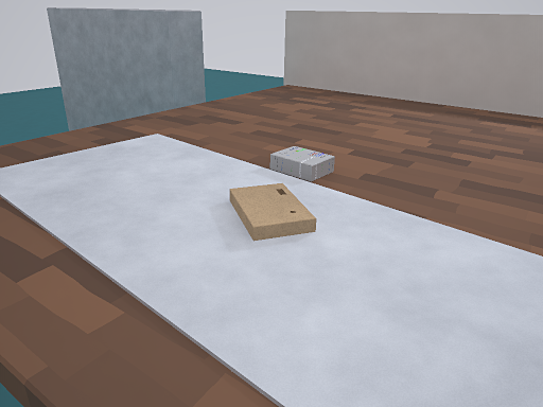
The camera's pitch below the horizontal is 24°.
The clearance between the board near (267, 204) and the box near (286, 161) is 2.1 in.
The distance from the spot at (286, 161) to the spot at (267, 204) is 4.7 in.
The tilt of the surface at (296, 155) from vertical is 89°.
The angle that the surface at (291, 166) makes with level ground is 89°.
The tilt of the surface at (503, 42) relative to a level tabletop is 90°.
